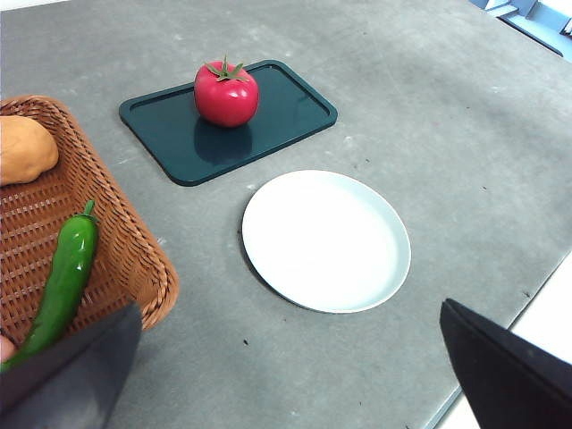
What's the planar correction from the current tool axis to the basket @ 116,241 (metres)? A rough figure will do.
0.16 m to the left / 0.08 m down.
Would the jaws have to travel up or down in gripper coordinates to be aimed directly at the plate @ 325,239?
Down.
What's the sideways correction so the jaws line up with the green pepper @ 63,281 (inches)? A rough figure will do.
7 in to the left.
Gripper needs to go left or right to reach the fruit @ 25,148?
Left.
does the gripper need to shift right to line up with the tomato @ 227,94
No.
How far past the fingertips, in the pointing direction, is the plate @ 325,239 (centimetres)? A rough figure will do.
31 cm.
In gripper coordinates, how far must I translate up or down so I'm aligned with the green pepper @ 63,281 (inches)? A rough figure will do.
4 in down.
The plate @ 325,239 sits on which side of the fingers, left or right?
Right.
